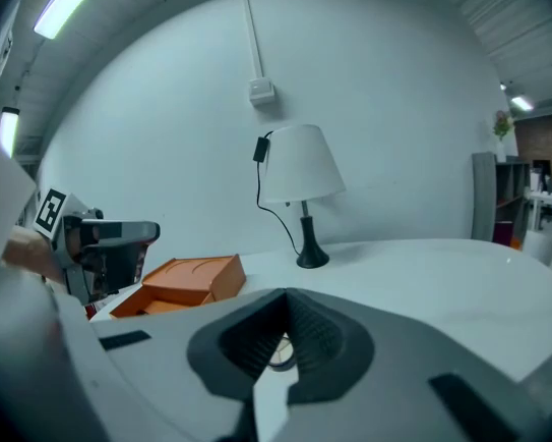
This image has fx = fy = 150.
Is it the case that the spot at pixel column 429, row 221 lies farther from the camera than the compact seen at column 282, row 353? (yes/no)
yes
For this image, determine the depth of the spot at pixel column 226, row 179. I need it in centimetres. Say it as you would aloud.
fifty-four centimetres
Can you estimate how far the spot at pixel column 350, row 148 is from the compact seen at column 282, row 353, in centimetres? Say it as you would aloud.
fifty-nine centimetres
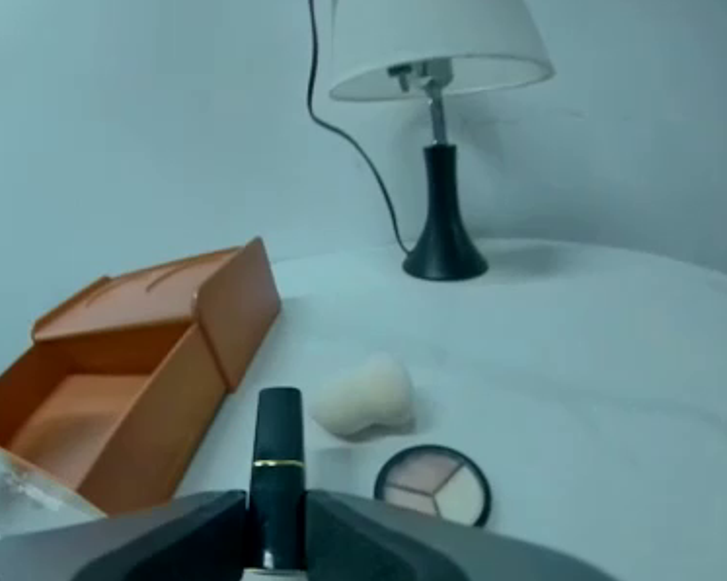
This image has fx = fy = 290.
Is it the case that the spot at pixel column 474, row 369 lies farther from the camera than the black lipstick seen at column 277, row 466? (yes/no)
yes
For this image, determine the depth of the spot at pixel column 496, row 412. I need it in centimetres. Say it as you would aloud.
sixteen centimetres
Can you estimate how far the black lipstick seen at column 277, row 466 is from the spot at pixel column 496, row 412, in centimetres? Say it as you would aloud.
thirteen centimetres
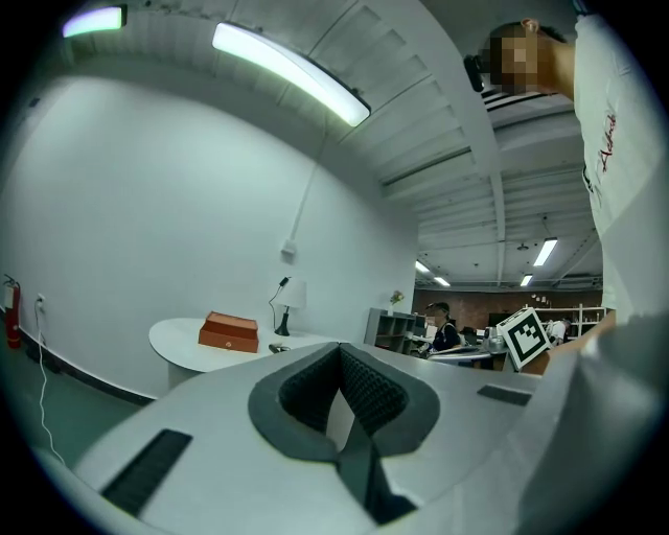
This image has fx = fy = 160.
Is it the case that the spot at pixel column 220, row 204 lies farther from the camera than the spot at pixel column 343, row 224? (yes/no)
no
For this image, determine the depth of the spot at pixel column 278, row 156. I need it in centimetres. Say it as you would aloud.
one hundred eight centimetres
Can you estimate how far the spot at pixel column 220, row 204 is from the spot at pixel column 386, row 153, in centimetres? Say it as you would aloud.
one hundred sixty-four centimetres
